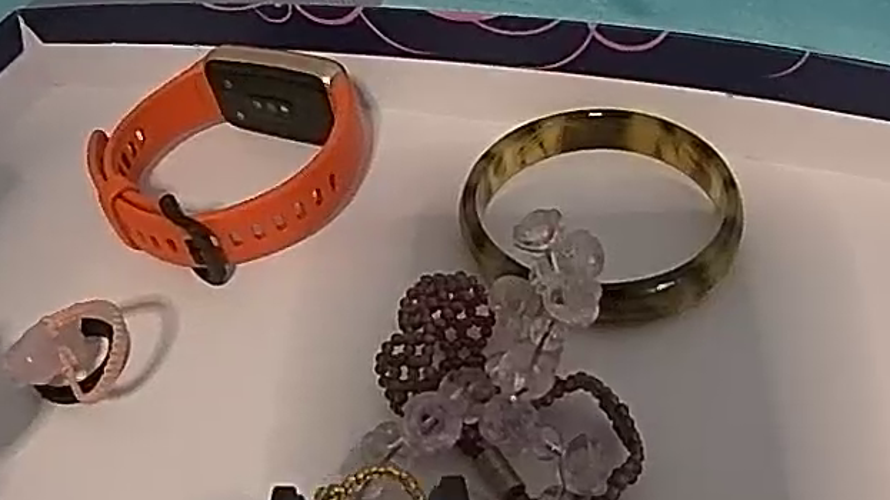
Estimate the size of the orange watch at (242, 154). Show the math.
Real size ≈ 6.7 cm
Endpoints: (121, 238), (351, 81)
Size in the image = √((351 − 121)² + (238 − 81)²) = 278 px
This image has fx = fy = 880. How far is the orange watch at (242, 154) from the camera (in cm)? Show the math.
Distance = focal length × real size ÷ size in the image = 880 × 6.7 ÷ 278 = 21.2 cm
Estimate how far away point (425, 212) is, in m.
0.201
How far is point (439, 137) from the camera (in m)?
0.217
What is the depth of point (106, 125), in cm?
25.4
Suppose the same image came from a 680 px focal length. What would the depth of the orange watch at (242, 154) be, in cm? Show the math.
Distance = focal length × real size ÷ size in the image = 680 × 6.7 ÷ 278 = 16.4 cm
